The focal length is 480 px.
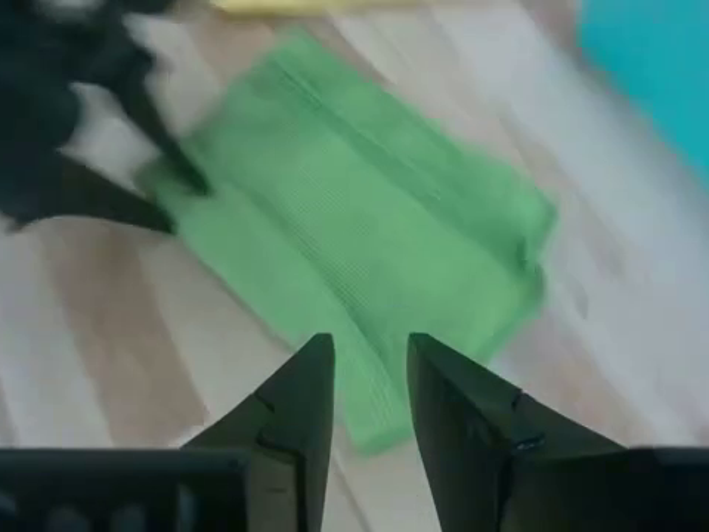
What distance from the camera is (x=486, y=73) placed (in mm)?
265

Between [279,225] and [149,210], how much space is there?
0.07 m

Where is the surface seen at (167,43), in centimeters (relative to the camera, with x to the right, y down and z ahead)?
(-11.4, -13.5, 28.4)

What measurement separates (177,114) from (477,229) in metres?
0.18

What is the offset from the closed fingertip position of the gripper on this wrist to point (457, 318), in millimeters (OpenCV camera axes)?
(44, 5, 115)

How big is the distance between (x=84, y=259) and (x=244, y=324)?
3.81 inches

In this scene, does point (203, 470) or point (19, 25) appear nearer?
point (203, 470)

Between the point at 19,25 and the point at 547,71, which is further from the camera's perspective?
the point at 547,71

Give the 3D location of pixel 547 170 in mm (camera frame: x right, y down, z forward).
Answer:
(96, -48, 246)

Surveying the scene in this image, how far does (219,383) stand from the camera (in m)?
0.22

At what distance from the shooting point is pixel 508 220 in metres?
0.24

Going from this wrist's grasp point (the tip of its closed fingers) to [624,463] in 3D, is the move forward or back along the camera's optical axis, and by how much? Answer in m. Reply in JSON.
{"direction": "back", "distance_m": 0.067}

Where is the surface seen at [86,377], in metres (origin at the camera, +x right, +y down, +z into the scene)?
(-0.132, 0.055, 0.227)

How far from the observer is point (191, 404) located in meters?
0.22

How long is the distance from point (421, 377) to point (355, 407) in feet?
0.43

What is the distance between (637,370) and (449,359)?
0.17 m

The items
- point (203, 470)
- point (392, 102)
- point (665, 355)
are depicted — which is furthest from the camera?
point (392, 102)

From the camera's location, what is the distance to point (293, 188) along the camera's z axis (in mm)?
247

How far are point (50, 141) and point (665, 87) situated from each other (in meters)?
0.28

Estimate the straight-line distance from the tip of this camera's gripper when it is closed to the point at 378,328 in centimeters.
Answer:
11.6

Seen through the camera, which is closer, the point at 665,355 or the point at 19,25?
the point at 19,25

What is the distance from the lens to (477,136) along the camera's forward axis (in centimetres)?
25.4

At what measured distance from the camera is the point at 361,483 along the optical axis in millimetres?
208

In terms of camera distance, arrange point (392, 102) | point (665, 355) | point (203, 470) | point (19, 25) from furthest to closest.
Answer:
point (392, 102), point (665, 355), point (19, 25), point (203, 470)

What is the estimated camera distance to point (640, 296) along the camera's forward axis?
8.90 inches

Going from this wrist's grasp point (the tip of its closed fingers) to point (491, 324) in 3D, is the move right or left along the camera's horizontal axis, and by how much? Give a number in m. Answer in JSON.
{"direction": "right", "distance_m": 0.059}

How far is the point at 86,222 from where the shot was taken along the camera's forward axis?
0.25 m
